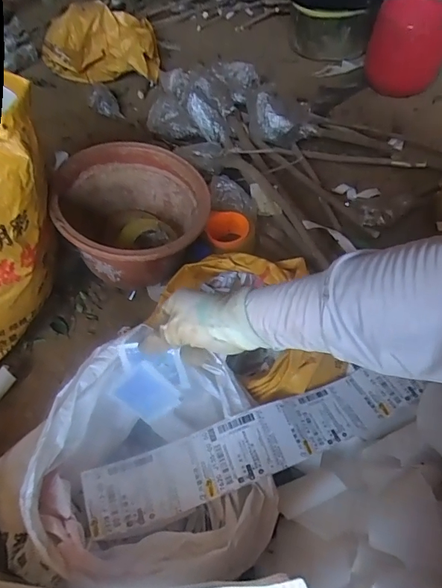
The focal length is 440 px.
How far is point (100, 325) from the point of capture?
77.1 centimetres

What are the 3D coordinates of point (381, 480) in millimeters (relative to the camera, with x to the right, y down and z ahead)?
(189, 219, 512)

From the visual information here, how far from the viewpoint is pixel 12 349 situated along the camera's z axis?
74.1cm

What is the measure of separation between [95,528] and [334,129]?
897mm

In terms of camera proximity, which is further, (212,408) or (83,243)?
(83,243)

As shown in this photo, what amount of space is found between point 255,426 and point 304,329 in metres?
0.198

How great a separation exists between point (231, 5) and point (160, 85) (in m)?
0.614

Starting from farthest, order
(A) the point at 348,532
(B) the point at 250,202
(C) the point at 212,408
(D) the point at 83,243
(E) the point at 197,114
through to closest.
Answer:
1. (E) the point at 197,114
2. (B) the point at 250,202
3. (D) the point at 83,243
4. (C) the point at 212,408
5. (A) the point at 348,532

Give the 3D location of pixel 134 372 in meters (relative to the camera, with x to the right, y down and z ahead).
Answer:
(-0.095, 0.087, 0.480)

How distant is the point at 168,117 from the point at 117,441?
0.815m

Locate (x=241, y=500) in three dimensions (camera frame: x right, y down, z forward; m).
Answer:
(0.022, 0.231, 0.488)

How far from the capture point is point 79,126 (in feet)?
4.000

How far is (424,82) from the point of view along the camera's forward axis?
3.766 ft

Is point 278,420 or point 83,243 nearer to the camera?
point 278,420

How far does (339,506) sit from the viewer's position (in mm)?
502

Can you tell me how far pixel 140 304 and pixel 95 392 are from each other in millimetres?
301

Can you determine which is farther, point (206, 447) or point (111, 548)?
point (206, 447)

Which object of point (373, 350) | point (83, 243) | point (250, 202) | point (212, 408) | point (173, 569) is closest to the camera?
point (373, 350)

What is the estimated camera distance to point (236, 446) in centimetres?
50.6

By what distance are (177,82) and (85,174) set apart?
1.876 feet

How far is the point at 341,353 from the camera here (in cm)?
35.0

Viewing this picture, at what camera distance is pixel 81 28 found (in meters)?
1.270

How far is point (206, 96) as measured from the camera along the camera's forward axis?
104.1cm
